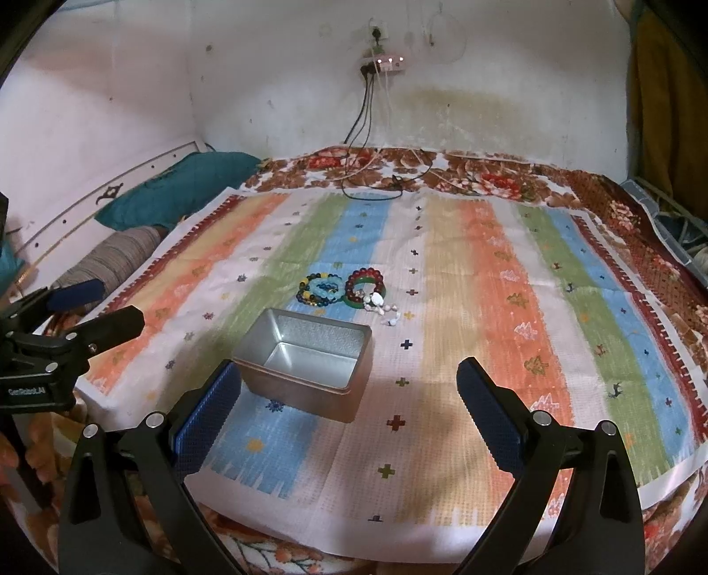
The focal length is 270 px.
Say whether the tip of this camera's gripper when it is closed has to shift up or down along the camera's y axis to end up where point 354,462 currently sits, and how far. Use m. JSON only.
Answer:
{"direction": "down", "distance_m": 0.135}

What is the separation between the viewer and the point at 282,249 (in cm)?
58.8

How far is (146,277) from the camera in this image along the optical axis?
551 millimetres

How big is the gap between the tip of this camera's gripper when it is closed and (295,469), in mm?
181

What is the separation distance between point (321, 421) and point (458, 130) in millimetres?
1073

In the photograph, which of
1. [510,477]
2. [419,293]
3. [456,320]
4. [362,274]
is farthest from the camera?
[362,274]

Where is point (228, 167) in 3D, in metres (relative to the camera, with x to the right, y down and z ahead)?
(-0.505, -0.490, 0.941)

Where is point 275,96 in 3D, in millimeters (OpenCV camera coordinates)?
(-344, -848, 945)

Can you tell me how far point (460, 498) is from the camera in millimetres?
186

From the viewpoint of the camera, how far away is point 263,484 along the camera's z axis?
0.206 m

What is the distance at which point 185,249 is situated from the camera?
0.639 meters

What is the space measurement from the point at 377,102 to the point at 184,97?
100.1 cm

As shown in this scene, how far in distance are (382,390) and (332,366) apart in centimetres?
7.3

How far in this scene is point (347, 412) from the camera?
0.857ft

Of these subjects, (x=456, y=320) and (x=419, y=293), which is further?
(x=419, y=293)

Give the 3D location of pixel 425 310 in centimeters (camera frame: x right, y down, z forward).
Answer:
(10.9, 3.2, 40.4)

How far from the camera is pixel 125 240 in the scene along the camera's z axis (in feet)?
1.908

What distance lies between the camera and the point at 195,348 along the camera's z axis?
36.2cm

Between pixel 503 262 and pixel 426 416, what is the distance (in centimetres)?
36.7

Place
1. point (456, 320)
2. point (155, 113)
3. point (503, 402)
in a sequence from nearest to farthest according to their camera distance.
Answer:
1. point (503, 402)
2. point (456, 320)
3. point (155, 113)

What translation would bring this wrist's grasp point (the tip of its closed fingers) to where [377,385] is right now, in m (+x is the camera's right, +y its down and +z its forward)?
(0.028, 0.079, 0.182)

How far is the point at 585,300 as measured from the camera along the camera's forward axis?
0.382 m

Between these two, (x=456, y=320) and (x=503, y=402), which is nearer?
(x=503, y=402)

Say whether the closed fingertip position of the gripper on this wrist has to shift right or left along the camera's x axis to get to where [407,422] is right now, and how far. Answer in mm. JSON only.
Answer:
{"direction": "right", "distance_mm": 57}

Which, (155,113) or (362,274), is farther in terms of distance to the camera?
(155,113)

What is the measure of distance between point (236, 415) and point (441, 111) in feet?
3.673

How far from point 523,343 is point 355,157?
948 mm
